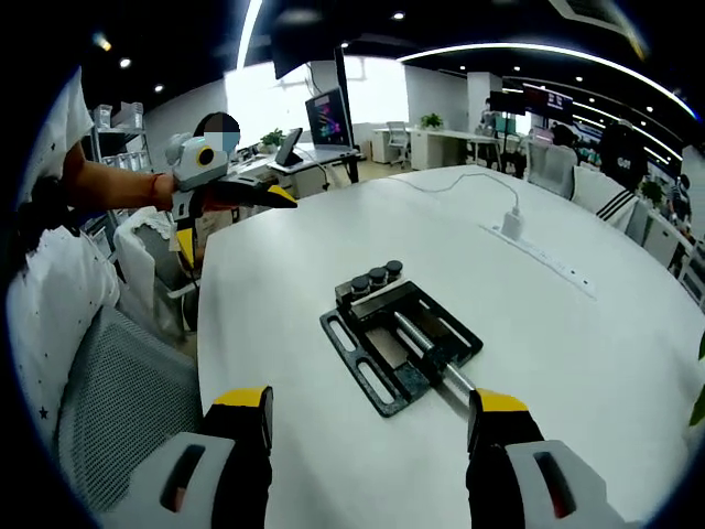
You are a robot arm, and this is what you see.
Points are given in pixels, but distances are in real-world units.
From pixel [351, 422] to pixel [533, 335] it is 24.2 centimetres.
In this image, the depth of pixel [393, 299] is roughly 25.1 centimetres.
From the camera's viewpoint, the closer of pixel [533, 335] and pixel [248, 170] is pixel [533, 335].
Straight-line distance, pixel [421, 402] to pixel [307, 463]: 12.2 centimetres.
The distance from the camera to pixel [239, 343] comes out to 27.3 centimetres.
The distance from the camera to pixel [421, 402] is 20.0 centimetres.
